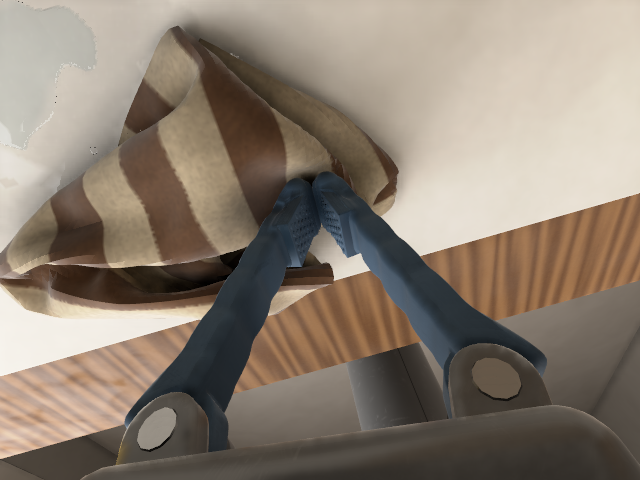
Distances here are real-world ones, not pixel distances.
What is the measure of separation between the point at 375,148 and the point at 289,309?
14.7 cm

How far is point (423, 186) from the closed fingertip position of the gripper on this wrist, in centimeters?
7.3

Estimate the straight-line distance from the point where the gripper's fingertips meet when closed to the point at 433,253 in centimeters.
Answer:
11.8

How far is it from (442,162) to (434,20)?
7.4 centimetres

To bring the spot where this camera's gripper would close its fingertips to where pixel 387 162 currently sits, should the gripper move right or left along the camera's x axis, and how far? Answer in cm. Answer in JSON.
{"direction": "right", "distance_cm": 4.0}

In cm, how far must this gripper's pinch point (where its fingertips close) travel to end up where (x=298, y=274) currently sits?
4.3

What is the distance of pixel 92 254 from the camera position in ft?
0.485

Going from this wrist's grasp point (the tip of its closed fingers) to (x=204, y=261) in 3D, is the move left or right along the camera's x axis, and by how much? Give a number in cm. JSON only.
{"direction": "left", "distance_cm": 6.1}

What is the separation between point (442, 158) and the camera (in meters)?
0.190

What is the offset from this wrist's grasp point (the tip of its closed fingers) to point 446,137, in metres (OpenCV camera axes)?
(0.076, -0.037, 0.007)

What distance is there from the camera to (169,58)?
0.437 feet

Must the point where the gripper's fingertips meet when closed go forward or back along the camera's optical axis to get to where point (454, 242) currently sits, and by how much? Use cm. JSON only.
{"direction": "forward", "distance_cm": 5.4}

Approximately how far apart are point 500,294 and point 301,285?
0.674 ft

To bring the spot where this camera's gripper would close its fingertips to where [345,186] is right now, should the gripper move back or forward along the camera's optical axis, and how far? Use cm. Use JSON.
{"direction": "back", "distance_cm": 2.2}

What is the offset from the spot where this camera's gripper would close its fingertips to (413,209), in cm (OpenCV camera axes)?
(6.4, 0.2, 3.2)

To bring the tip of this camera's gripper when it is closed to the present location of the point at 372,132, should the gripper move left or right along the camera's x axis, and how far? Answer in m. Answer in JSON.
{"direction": "right", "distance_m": 0.031}

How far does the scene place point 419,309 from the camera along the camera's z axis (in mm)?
92

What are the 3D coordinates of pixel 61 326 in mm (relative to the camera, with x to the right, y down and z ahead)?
(-183, 61, 221)

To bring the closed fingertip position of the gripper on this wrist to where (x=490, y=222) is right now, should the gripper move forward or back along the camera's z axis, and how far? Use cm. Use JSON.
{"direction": "forward", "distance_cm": 4.8}

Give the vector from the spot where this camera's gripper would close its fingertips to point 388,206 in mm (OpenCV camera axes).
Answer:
(45, 2, 19)
